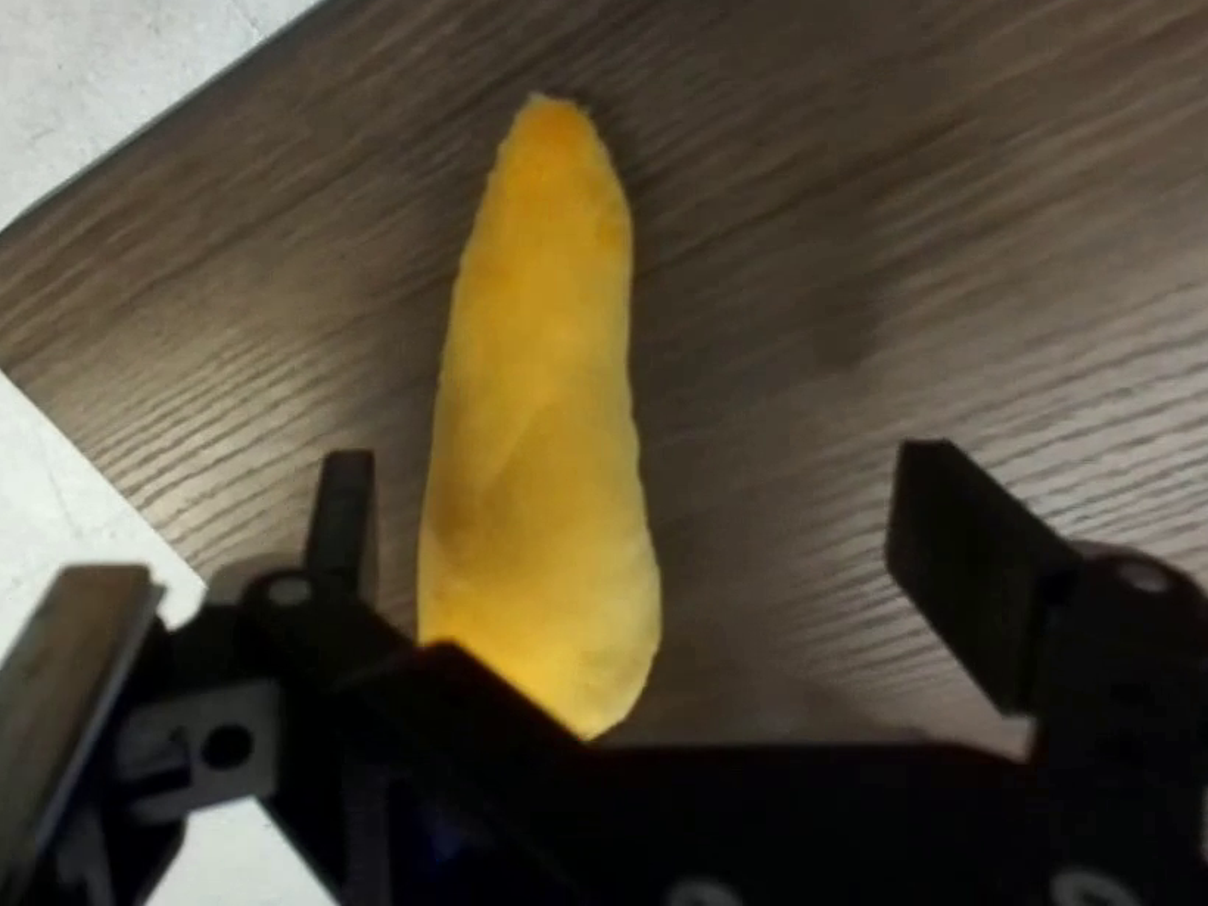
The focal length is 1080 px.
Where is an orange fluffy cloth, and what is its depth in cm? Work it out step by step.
Location: (541, 587)
Opposite edges: (435, 416), (631, 416)
Apparent size = 631 - 435 = 196 px
Actual size ~ 3.0 cm
Depth = focal length * actual size / apparent size = 1080 * 3.0 / 196 = 16.5 cm
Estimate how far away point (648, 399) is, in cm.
18.9
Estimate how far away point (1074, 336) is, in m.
0.172
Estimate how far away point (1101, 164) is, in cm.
15.7
